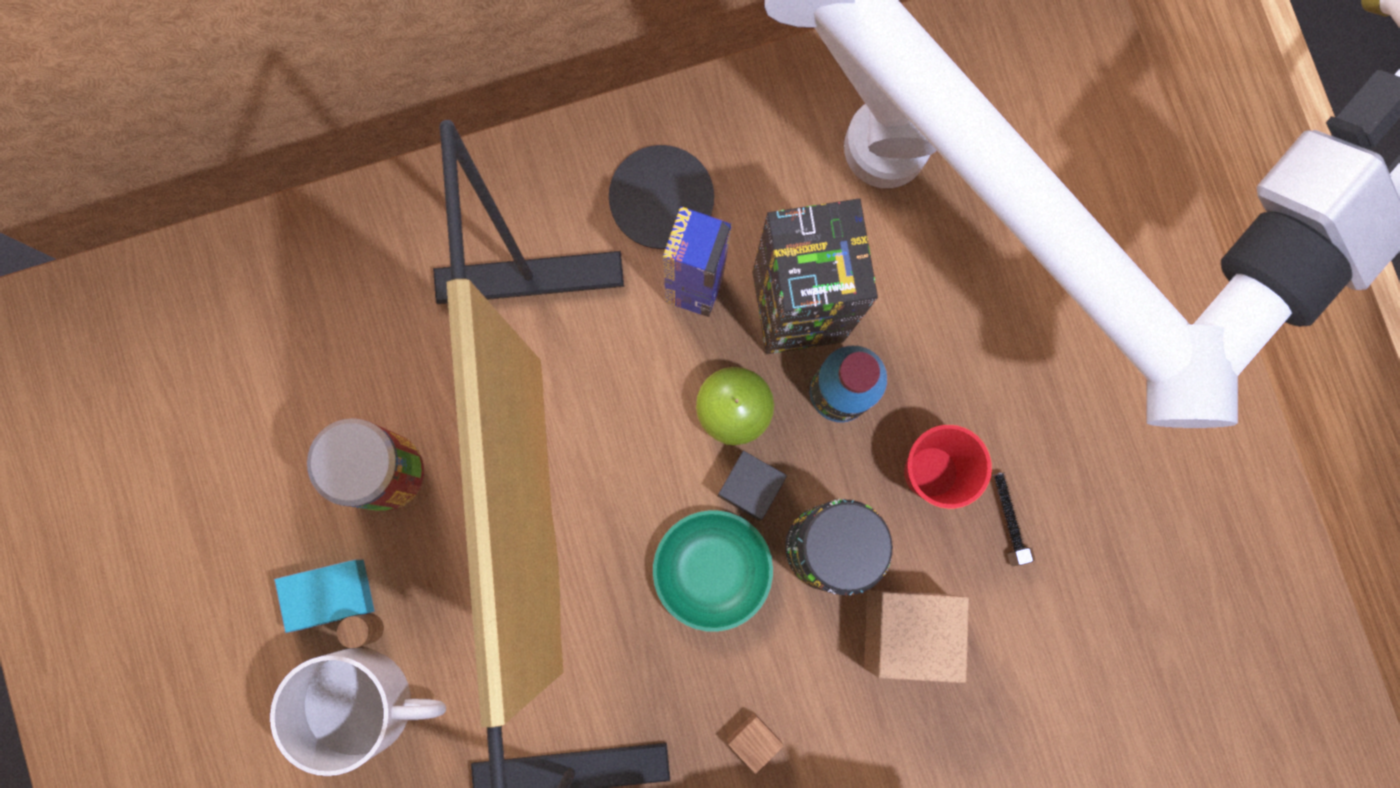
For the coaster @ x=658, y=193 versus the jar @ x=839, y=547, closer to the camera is the jar.
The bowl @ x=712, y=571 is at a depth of 110.2 cm.
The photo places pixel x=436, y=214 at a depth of 113.9 cm.
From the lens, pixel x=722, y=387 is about 106.8 cm away.
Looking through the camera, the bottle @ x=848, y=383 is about 100.0 cm away.
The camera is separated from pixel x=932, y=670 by 101.5 cm.
